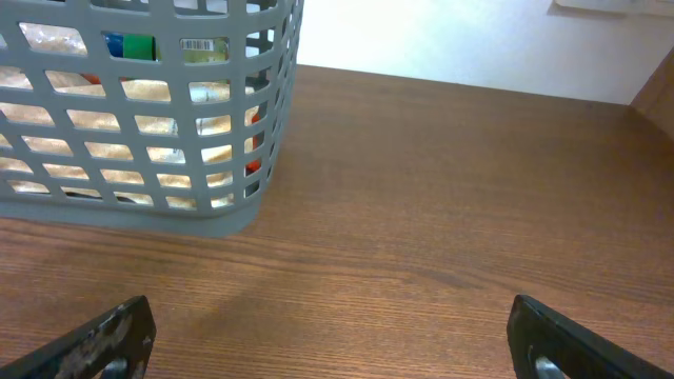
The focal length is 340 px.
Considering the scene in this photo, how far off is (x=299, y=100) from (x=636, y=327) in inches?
17.09

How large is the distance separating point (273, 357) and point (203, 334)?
0.165 feet

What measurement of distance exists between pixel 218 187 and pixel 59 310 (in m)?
0.134

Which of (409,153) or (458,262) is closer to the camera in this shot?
(458,262)

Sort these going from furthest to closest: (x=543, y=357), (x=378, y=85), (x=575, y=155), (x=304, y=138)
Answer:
(x=378, y=85), (x=575, y=155), (x=304, y=138), (x=543, y=357)

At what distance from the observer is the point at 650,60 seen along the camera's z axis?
564 mm

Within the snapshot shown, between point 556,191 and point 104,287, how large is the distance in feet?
1.506

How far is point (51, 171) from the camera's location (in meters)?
0.248

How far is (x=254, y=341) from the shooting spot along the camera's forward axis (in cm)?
23.1

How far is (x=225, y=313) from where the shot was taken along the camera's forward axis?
0.243 metres

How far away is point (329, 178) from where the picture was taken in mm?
367

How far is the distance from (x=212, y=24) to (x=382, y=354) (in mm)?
225

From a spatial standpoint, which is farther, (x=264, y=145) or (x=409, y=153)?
(x=409, y=153)

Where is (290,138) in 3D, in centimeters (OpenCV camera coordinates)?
(-5.3, -6.0, 41.5)

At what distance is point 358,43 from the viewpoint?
1.831 ft

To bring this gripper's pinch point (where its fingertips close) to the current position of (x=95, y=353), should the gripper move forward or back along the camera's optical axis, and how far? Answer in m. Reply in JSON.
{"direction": "back", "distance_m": 0.027}

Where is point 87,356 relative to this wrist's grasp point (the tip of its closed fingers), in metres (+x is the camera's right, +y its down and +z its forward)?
(-0.048, -0.002, -0.029)

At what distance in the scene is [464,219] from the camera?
0.344 meters

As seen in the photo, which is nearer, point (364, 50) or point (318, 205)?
point (318, 205)

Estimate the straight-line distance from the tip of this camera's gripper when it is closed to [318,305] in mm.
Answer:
170

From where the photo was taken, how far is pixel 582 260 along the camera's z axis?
321 millimetres

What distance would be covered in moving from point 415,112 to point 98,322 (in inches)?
19.06

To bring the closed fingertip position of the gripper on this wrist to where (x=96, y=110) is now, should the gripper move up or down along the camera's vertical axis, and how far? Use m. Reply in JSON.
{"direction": "up", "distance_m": 0.080}

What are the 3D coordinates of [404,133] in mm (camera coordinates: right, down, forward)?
(95, -73, 456)

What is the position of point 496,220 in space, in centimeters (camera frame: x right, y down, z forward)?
(16.6, 3.3, 34.8)

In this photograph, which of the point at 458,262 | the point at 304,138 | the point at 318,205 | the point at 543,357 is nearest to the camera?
the point at 543,357

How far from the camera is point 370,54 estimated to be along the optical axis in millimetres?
570
